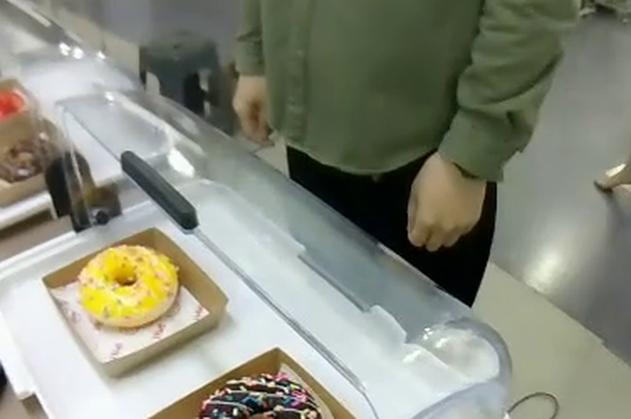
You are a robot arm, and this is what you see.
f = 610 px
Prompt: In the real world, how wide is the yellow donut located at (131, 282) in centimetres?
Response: 8.9 cm

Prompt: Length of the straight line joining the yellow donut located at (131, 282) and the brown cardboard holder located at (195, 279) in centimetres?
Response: 6.1 cm

